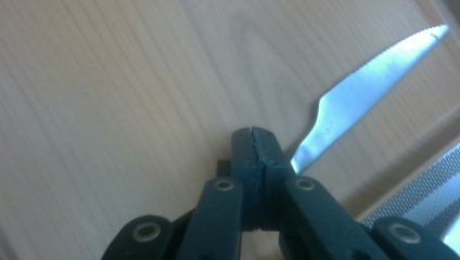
Query: Determine whether the blade is narrower than 1.3 in. (yes/no)
Result: Yes.
Query: From the camera, how far is the blade? Give it in inches. Tell me briefly.
Result: Relative to the camera, the blade sits at a depth of 5 in.
